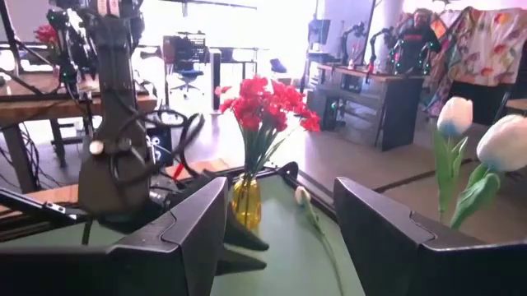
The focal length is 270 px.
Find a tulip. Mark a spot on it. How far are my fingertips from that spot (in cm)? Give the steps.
Where the fingertips would meet: pixel (287, 191), depth ≈ 10.9 cm
Tulip: pixel (502, 146), depth ≈ 20.1 cm
Forward = object depth - fingertip depth = 20.1 - 10.9 = 9.2 cm
Right of the fingertips ≈ 17.3 cm
Down from the fingertips ≈ -1.8 cm
Total distance = √(forward² + right² + down²) = √(9.2² + 17.3² + (-1.8)²) = 19.7 cm
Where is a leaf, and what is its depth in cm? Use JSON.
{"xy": [476, 196], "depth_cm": 22.7}
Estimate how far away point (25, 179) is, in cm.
136.8
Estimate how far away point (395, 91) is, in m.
3.106
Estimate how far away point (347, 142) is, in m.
3.430
